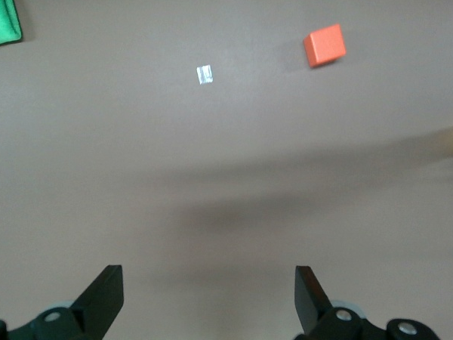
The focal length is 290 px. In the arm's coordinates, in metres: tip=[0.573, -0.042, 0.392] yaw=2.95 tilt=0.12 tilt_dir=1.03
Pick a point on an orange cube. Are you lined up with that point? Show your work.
Orange cube: pixel (324, 44)
Spot straight below the gripper: (231, 151)
Offset right in the image ≈ 0.154 m
Offset up in the image ≈ 0.181 m
Image right, in the arm's axes = (cos(yaw), sin(yaw)) = (cos(2.95), sin(2.95)) = (-0.982, 0.190)
Image up, in the arm's axes = (-sin(yaw), cos(yaw)) = (-0.190, -0.982)
Move = offset right × image right + offset up × image up = 0.154 × (-0.982, 0.190) + 0.181 × (-0.190, -0.982) = (-0.186, -0.148) m
Goal = tip + move = (0.573, -0.042) + (-0.186, -0.148) = (0.387, -0.190) m
Length of the move = √((-0.186)² + (-0.148)²) = 0.238 m
Lined up (within 0.02 m)? 0.238 ≥ 0.02, so no
